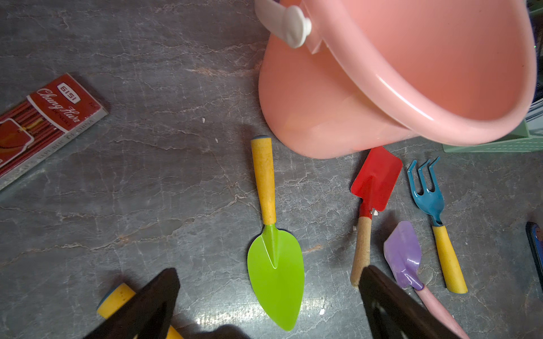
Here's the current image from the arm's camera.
How far ahead of the fingertips is the green trowel located at (274,257), measured along the gripper's pointing direction? 4.1 in
How far is the blue fork located at (430,201) from where the fingertips are? 15.0 in
Would moving the gripper 3 in in its pointing direction leave it still before the bucket located at (442,65)? Answer yes or no. yes
Relative to where the hand is now, is the bucket located at (442,65) left or right? right
